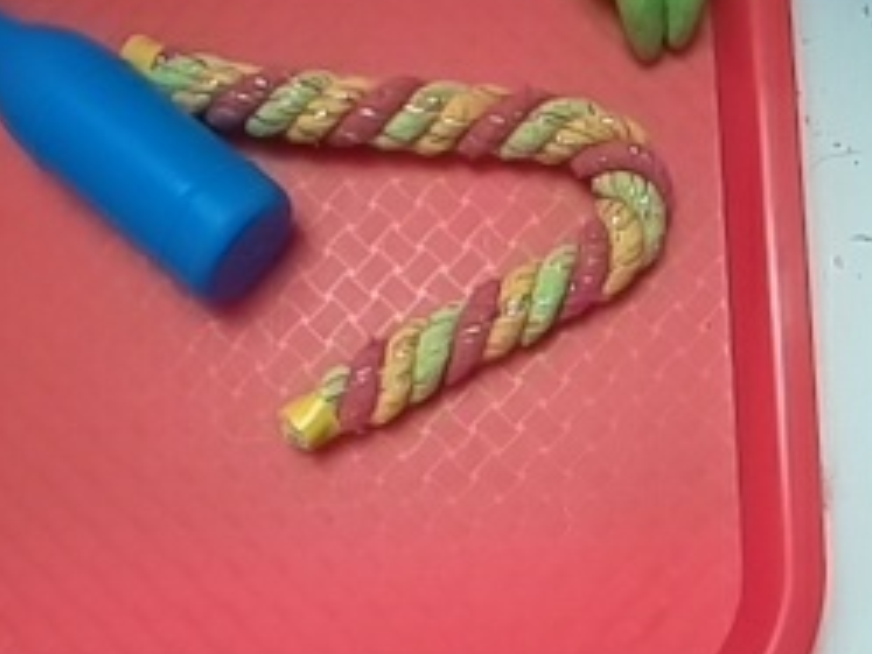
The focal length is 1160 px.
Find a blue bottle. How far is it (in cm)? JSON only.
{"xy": [110, 141], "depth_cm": 26.9}
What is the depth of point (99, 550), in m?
0.287
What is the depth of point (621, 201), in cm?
28.0
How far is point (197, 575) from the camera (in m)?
0.286
